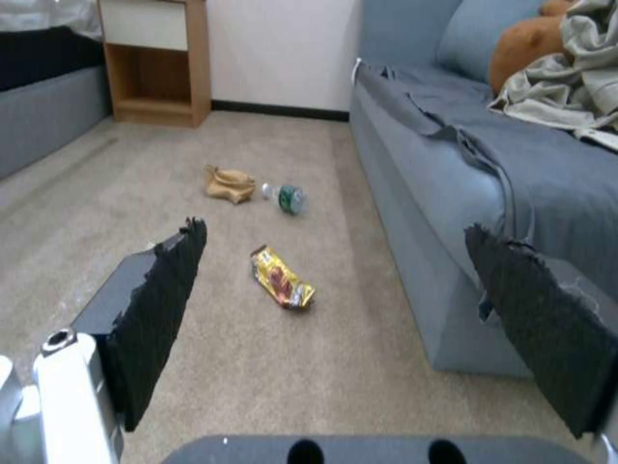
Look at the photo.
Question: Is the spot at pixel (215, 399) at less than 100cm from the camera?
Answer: yes

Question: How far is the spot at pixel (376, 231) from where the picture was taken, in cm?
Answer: around 98.5cm

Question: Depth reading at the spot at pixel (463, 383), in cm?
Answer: around 59.7cm

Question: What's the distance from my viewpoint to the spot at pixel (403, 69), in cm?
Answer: around 108.1cm

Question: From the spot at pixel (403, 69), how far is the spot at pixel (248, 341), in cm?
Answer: around 86.5cm

